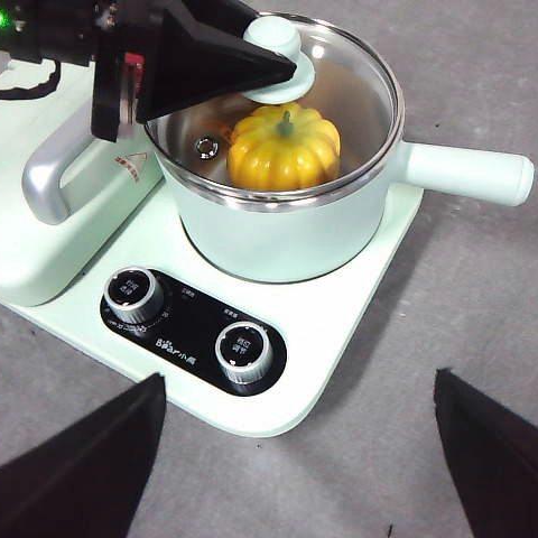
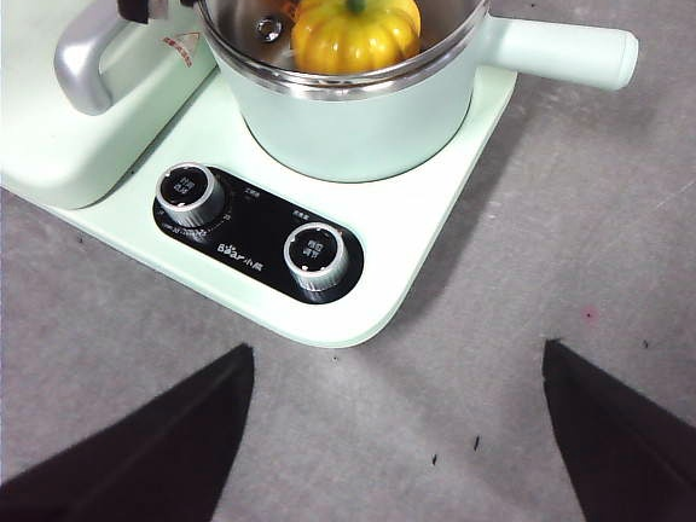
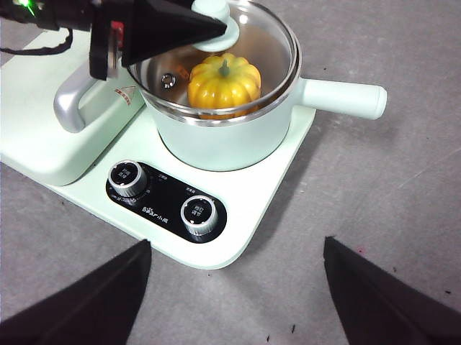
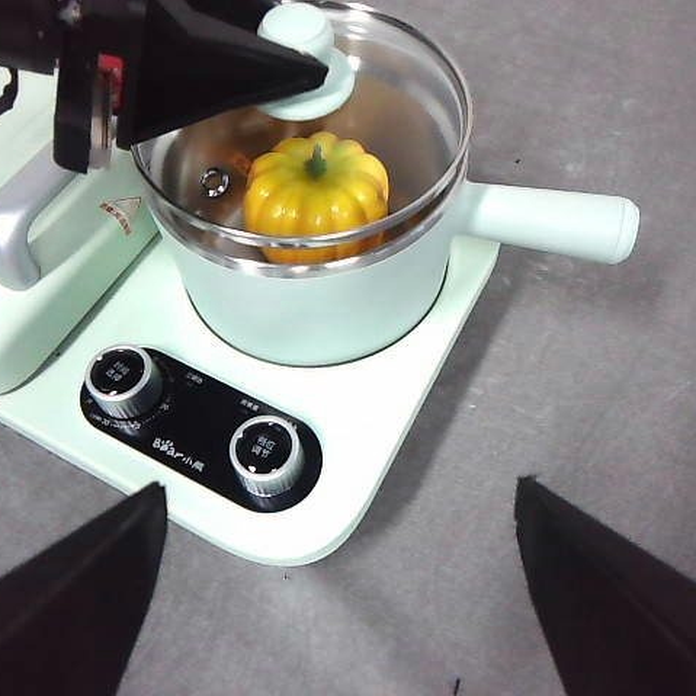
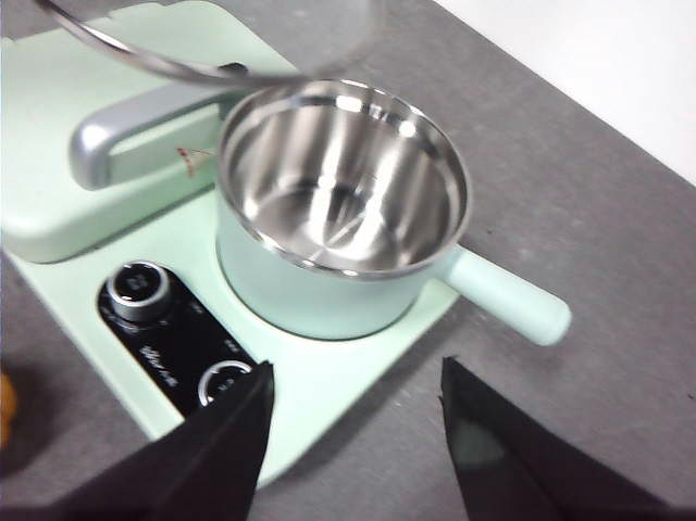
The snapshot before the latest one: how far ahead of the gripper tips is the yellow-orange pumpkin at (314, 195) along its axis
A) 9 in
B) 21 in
A

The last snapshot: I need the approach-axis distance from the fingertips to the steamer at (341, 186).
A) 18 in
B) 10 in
B

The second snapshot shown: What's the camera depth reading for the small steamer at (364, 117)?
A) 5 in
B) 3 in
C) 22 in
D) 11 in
D

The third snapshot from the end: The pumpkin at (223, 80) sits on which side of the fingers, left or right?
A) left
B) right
A

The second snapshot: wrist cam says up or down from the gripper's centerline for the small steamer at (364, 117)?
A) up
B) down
A

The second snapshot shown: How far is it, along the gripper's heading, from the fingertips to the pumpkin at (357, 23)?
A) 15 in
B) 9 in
B

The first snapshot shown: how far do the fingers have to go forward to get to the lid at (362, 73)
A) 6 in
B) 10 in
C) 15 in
B

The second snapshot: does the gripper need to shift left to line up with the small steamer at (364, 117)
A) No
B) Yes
B

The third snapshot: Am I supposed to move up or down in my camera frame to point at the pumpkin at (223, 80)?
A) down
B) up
B

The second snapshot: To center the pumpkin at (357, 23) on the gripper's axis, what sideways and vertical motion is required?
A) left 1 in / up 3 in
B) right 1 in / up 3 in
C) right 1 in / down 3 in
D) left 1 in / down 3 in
A

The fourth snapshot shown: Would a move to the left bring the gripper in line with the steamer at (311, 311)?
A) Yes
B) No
A

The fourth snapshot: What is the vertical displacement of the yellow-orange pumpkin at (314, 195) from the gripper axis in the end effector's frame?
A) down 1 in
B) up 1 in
B

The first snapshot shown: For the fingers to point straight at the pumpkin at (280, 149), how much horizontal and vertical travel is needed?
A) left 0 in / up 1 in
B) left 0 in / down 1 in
A

